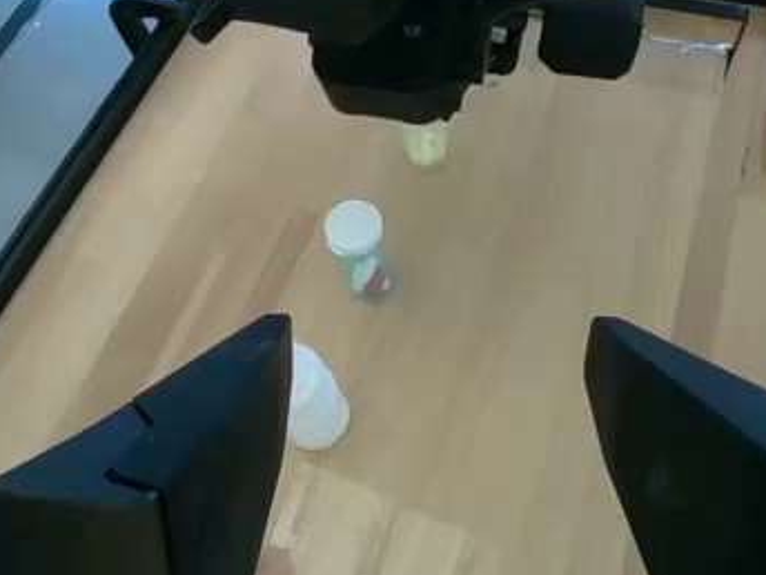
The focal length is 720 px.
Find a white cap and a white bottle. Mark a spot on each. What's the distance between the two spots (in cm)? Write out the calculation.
White cap: at (355, 217), depth ≈ 33.5 cm
White bottle: at (319, 415), depth ≈ 31.5 cm
Offset in the image plane ≈ 8.8 cm
Depth offset = 33.5 - 31.5 = 2.0 cm
Straight-line distance = √(offset in the image plane² + depth offset²) = √(8.8² + 2.0²) = 9.0 cm
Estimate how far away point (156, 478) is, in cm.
6.1
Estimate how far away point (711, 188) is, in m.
0.552
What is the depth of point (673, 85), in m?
0.425
